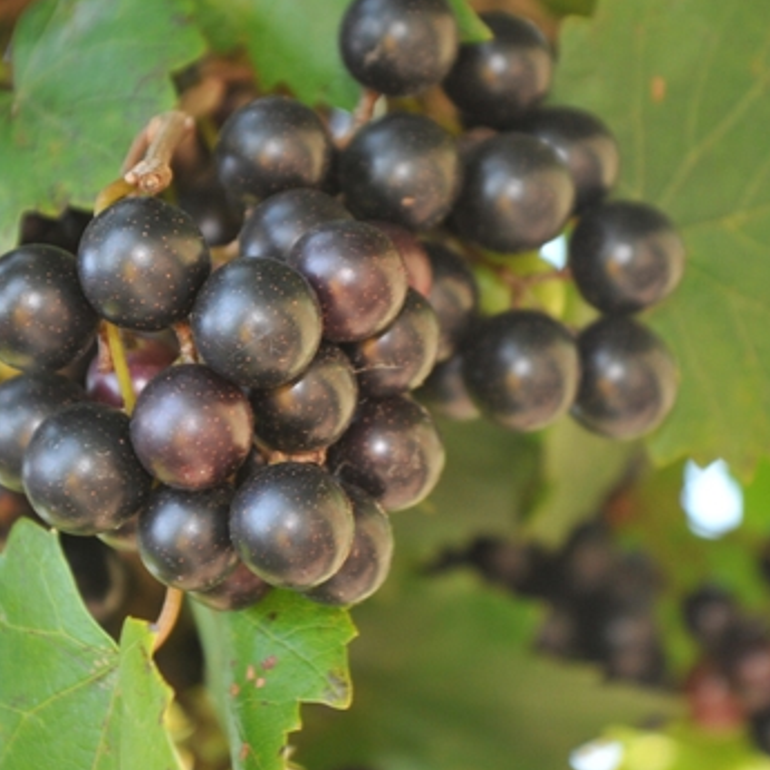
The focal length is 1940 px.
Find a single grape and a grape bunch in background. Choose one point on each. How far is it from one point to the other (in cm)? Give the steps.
Single grape: pixel (143, 264), depth ≈ 32.1 cm
Grape bunch in background: pixel (322, 313), depth ≈ 32.8 cm
Gap in the image plane ≈ 3.1 cm
Depth gap = 32.8 - 32.1 = 0.7 cm
Distance = √(gap in the image plane² + depth gap²) = √(3.1² + 0.7²) = 3.2 cm
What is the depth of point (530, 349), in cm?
36.5
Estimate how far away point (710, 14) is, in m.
0.437
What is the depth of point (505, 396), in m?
0.364
